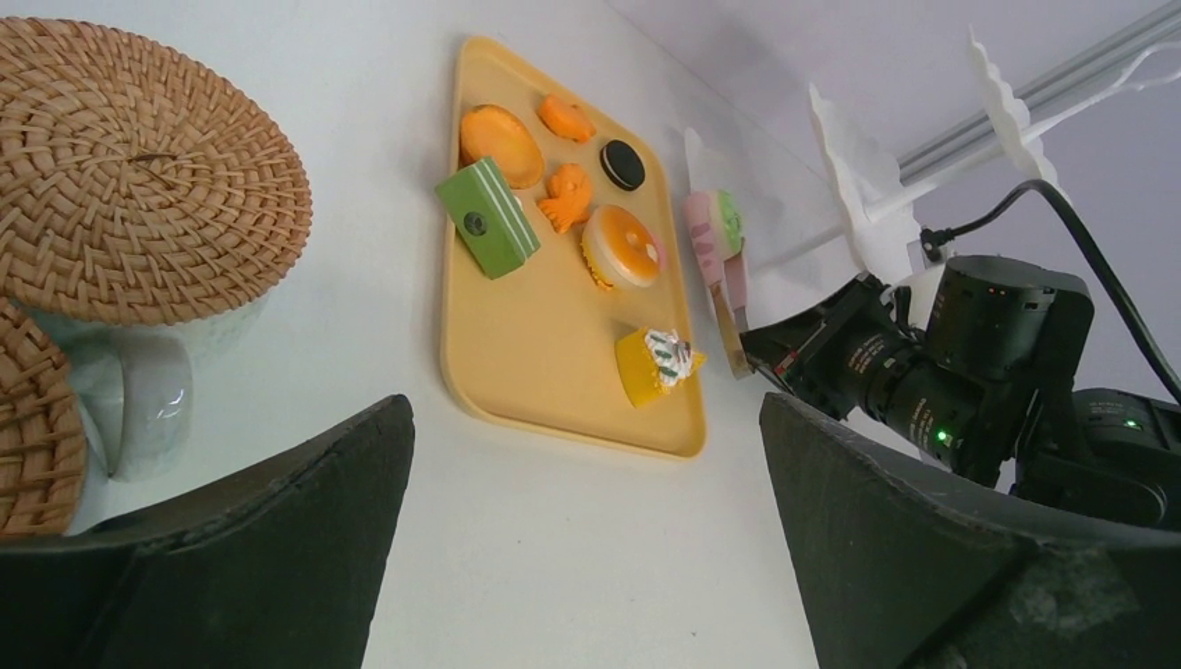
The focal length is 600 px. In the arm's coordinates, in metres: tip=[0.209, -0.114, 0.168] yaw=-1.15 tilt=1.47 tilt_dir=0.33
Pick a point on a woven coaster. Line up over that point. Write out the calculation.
Woven coaster: pixel (158, 195)
Spot straight below the gripper: (326, 532)
Error right in the picture ≈ -0.100 m
Error up in the picture ≈ 0.061 m
Picture right, in the arm's axes = (cos(yaw), sin(yaw)) = (cos(-1.15), sin(-1.15)) = (0.408, -0.913)
Picture up, in the arm's axes = (-sin(yaw), cos(yaw)) = (0.913, 0.408)
Move = error right · picture right + error up · picture up = -0.100 · (0.408, -0.913) + 0.061 · (0.913, 0.408) = (0.015, 0.116) m
Goal = tip + move = (0.209, -0.114) + (0.015, 0.116) = (0.224, 0.002) m
Length of the move = √(0.015² + 0.116²) = 0.117 m
Lined up before moving (within 0.02 m)? 0.117 ≥ 0.02, so no
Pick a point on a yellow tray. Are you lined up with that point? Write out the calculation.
Yellow tray: pixel (535, 326)
Spot straight below the gripper: (326, 532)
Error right in the picture ≈ 0.100 m
Error up in the picture ≈ 0.146 m
Picture right, in the arm's axes = (cos(yaw), sin(yaw)) = (cos(-1.15), sin(-1.15)) = (0.408, -0.913)
Picture up, in the arm's axes = (-sin(yaw), cos(yaw)) = (0.913, 0.408)
Move = error right · picture right + error up · picture up = 0.100 · (0.408, -0.913) + 0.146 · (0.913, 0.408) = (0.174, -0.032) m
Goal = tip + move = (0.209, -0.114) + (0.174, -0.032) = (0.383, -0.146) m
Length of the move = √(0.174² + (-0.032)²) = 0.177 m
Lined up (within 0.02 m)? 0.177 ≥ 0.02, so no
